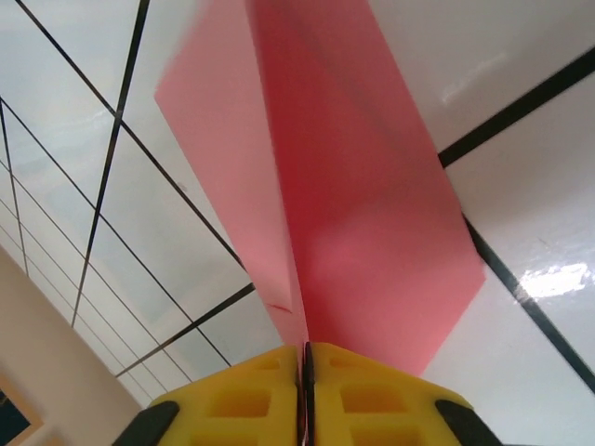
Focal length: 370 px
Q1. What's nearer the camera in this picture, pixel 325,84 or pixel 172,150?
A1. Pixel 325,84 is closest.

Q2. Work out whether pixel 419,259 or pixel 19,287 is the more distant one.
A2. Pixel 19,287 is the farther one.

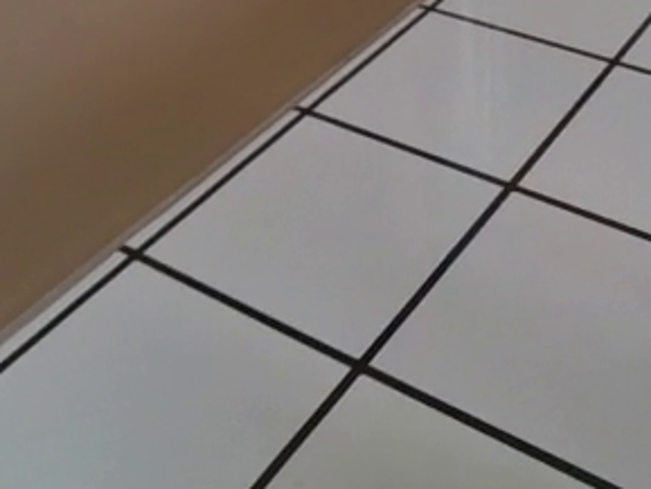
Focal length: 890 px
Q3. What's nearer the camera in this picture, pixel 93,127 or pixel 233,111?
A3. Pixel 93,127 is closest.

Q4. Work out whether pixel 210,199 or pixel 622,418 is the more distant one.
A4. Pixel 210,199 is the farther one.

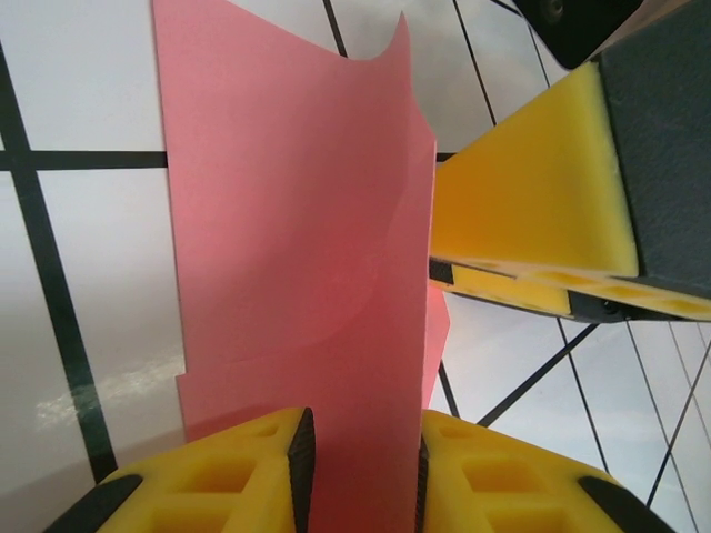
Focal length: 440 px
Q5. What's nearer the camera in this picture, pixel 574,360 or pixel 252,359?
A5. Pixel 252,359 is closest.

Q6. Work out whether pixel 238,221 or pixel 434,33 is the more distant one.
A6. Pixel 434,33 is the farther one.

